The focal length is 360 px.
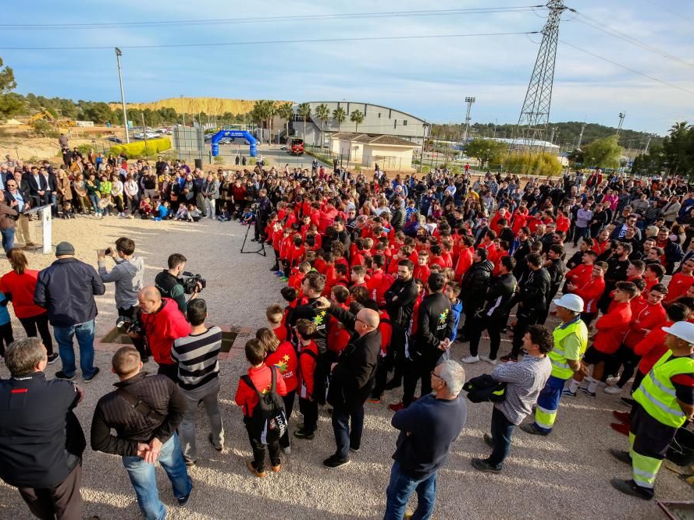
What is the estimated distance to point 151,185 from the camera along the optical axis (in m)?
13.9

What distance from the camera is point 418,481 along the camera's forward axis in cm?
293

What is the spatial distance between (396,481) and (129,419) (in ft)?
6.97

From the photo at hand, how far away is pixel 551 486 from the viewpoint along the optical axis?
152 inches

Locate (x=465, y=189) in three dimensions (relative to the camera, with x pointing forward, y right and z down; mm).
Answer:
(15753, 5045, -3005)

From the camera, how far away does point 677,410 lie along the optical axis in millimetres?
3519

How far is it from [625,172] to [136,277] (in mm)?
51762

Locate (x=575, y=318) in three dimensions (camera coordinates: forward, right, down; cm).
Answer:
(420, 257, 66)

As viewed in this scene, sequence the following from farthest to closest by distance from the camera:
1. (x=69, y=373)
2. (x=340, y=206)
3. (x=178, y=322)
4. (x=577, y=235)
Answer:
(x=577, y=235)
(x=340, y=206)
(x=69, y=373)
(x=178, y=322)

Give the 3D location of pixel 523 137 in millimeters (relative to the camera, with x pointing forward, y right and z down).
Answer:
(45873, 21739, -15164)

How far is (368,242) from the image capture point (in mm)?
6384

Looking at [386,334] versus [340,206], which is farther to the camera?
[340,206]

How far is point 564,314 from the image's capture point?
4154mm

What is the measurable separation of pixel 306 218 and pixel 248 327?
3566mm

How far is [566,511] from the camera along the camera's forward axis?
3.60m

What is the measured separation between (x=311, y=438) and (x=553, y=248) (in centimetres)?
521

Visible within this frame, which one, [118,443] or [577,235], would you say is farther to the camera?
[577,235]

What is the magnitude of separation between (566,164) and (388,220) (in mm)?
50790

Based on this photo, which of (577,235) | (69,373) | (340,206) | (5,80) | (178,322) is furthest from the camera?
(5,80)

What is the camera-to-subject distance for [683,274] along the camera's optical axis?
629cm

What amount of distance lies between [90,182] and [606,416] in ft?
52.0

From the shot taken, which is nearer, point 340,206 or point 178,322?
point 178,322

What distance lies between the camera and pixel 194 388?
11.5ft
